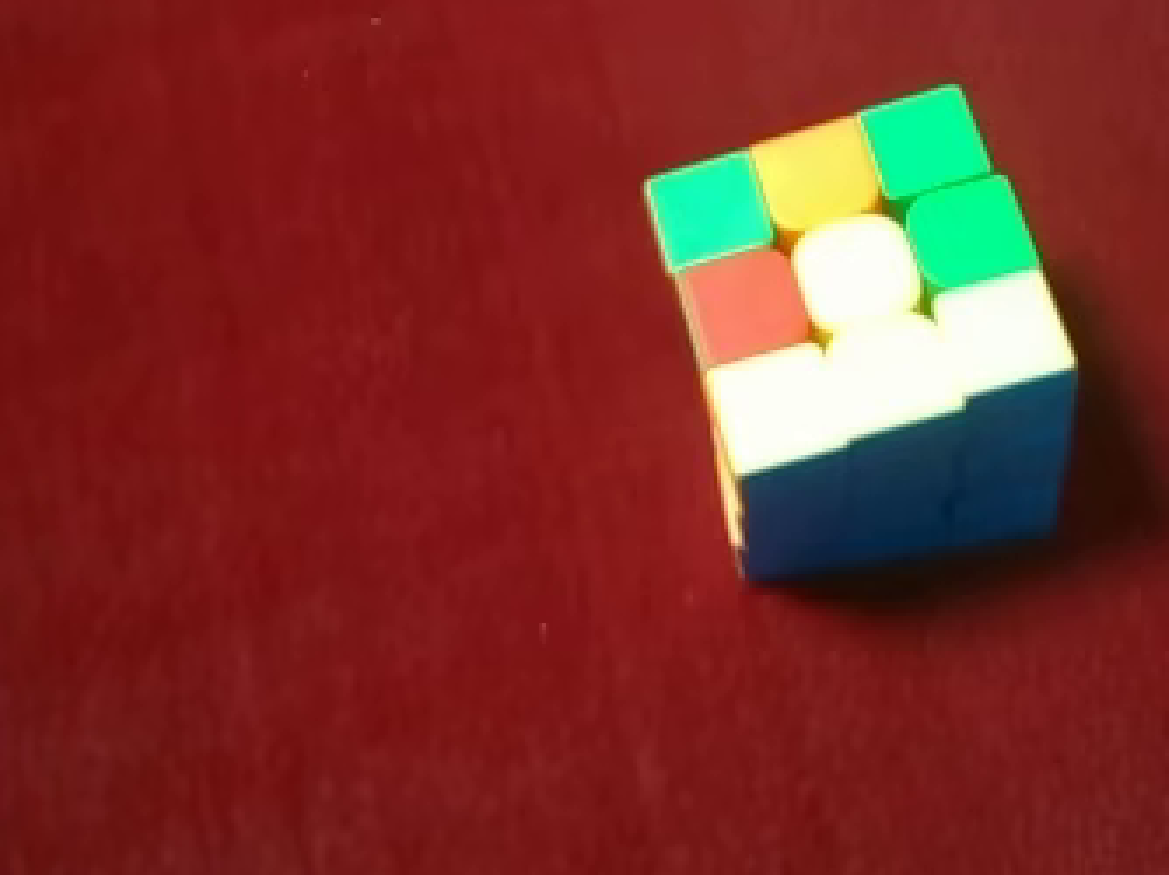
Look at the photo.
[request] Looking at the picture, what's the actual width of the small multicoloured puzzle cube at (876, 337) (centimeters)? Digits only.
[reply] 5.4
